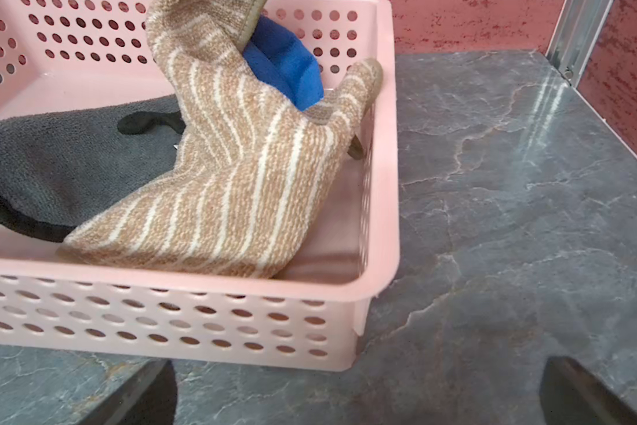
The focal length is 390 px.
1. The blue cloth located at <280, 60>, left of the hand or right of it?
left
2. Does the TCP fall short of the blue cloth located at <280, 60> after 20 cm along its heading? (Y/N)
Y
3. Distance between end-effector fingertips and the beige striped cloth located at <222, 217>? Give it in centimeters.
10.9 cm
